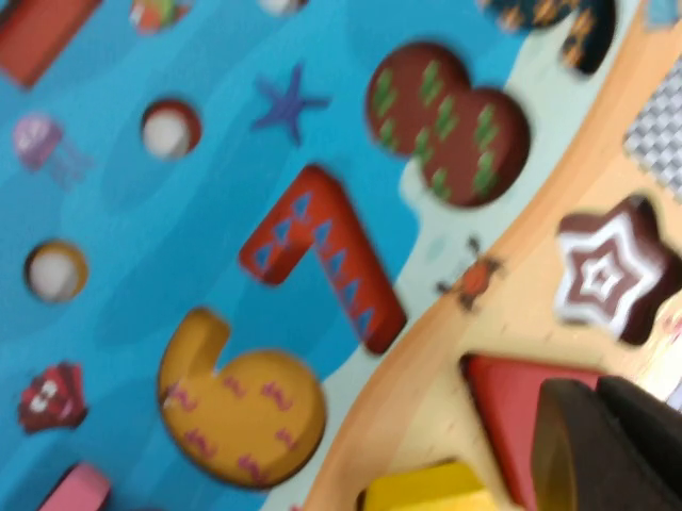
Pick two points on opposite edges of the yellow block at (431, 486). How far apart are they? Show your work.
Real size ≈ 2.5 cm
Opposite edges: (370, 486), (483, 486)
Size in pixels = 483 - 370 = 113 px
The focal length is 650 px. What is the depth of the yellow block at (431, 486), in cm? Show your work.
Distance = focal length · real size / size in pixels = 650 · 2.5 / 113 = 14.4 cm
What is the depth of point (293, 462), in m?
0.15
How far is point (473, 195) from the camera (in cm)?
15.9
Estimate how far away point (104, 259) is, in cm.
14.2
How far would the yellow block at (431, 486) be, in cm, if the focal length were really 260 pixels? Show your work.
Distance = focal length · real size / size in pixels = 260 · 2.5 / 113 = 5.8 cm
